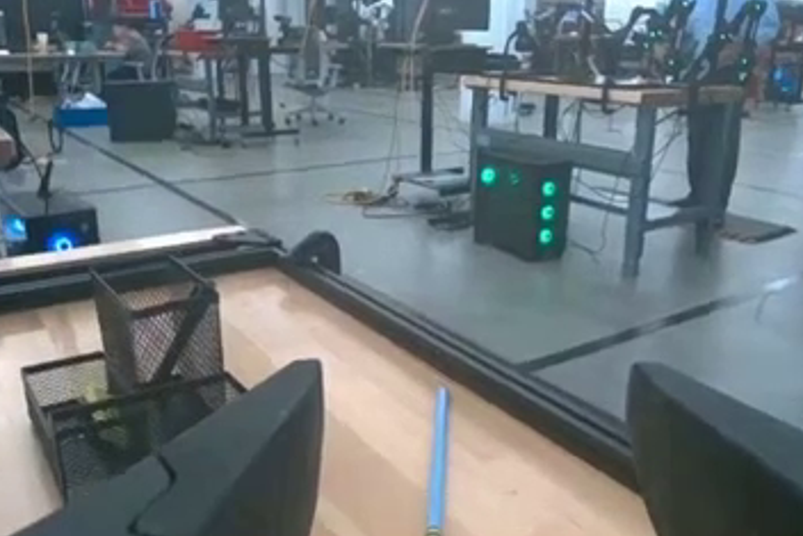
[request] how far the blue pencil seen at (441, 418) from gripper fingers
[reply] About 39.6 centimeters.
